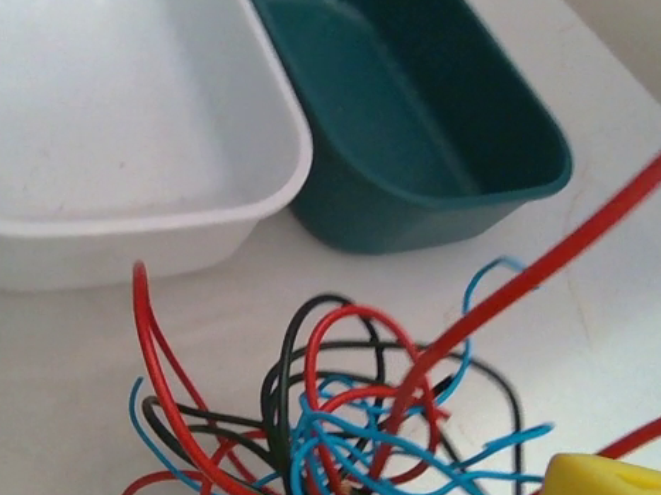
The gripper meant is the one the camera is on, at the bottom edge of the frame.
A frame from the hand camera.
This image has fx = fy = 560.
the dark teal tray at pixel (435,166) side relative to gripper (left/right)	right
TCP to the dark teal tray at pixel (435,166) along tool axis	0.289 m
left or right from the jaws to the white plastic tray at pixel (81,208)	left
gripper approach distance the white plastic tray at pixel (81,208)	0.174 m
